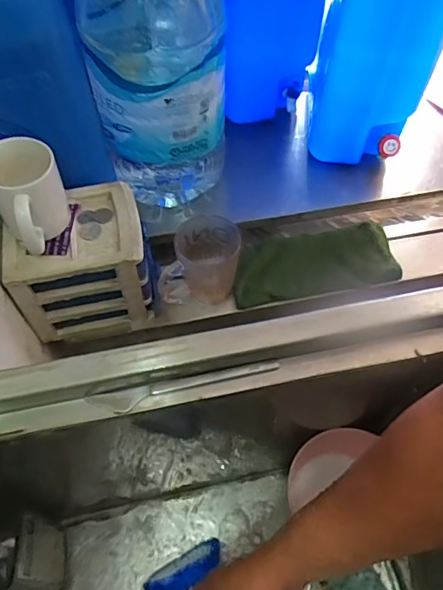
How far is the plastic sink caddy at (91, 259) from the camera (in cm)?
65.5
